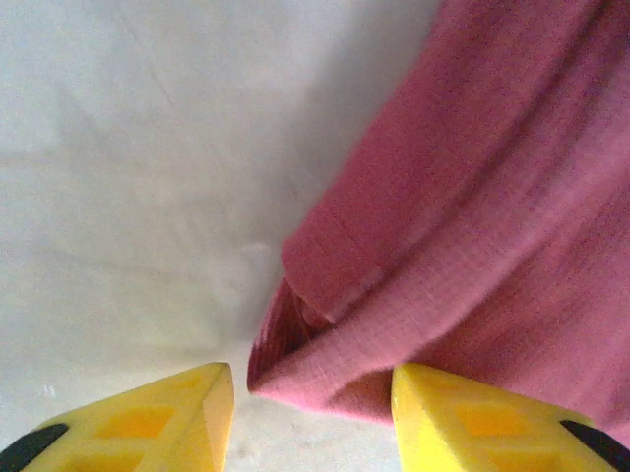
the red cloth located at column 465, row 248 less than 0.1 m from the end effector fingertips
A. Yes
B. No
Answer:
A.
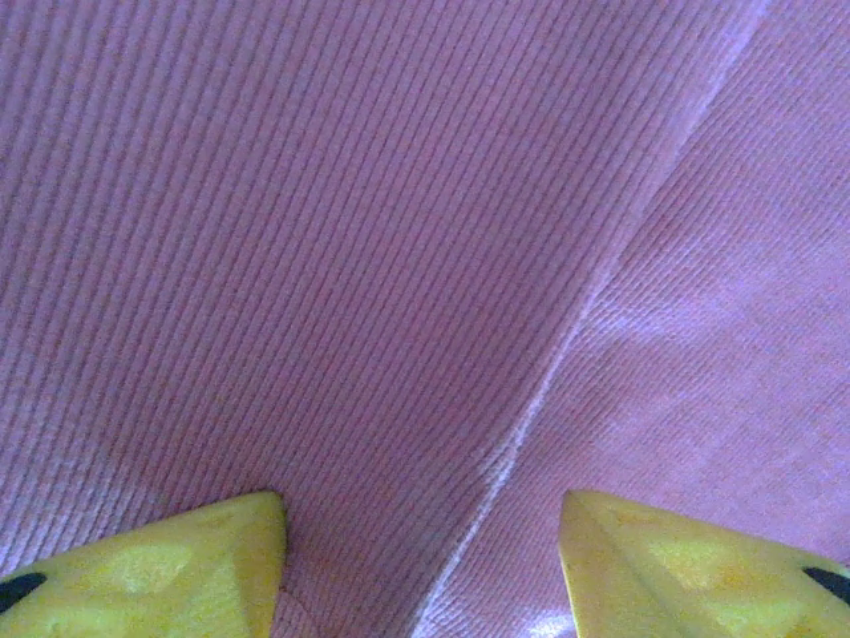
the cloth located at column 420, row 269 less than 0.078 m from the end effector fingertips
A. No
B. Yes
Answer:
B.
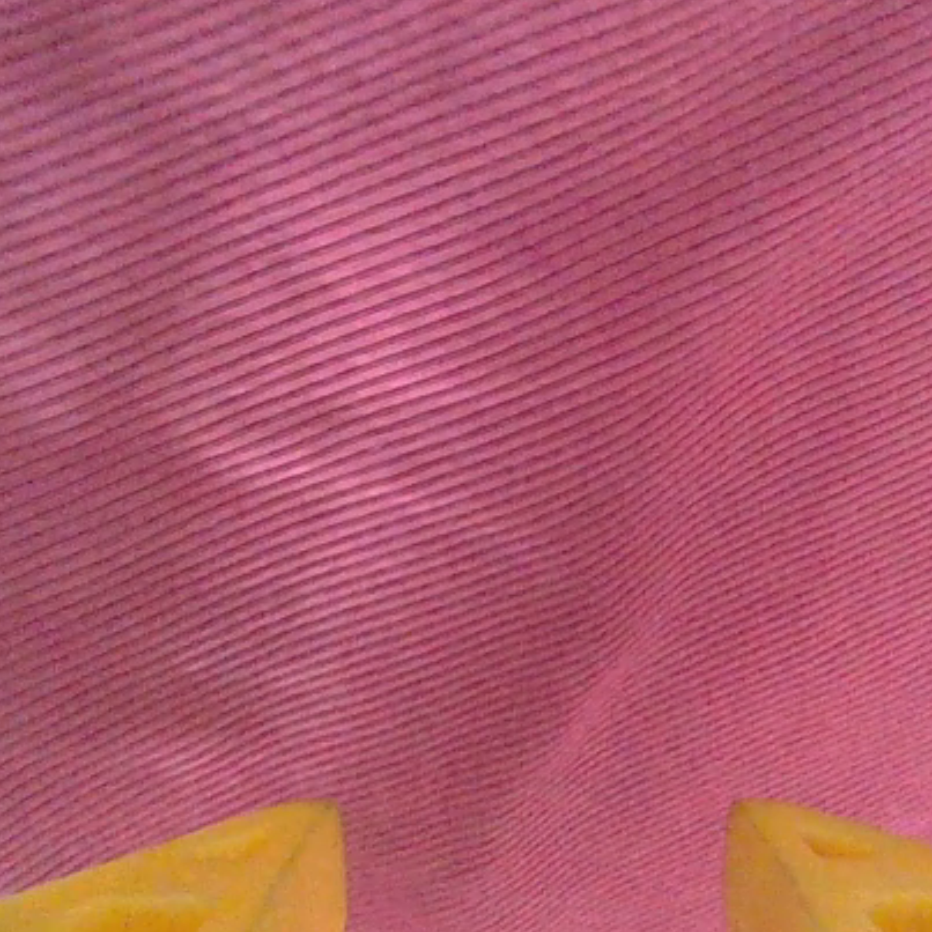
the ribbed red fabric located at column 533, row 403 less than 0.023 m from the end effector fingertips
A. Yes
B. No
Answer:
B.
